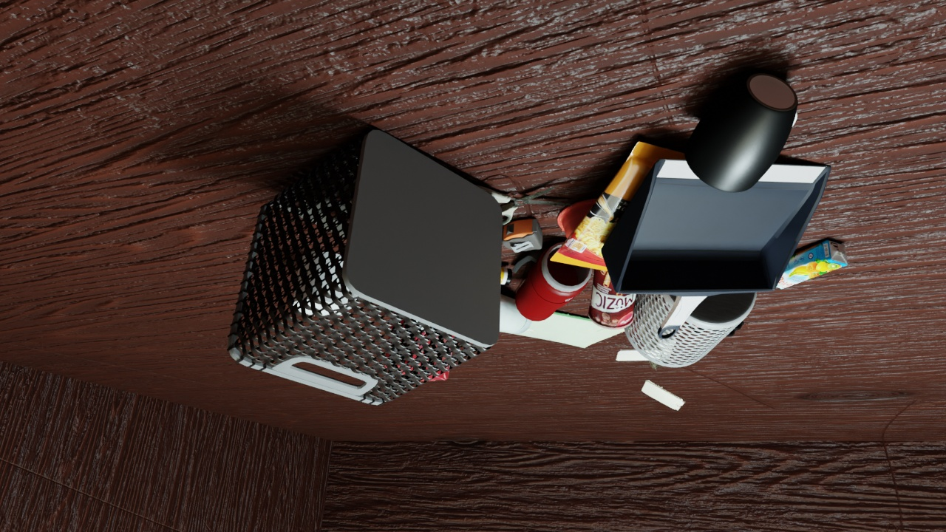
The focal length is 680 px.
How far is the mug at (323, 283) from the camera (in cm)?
119.1
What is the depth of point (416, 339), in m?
1.292
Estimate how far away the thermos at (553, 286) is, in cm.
111.8
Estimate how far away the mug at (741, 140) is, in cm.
68.3
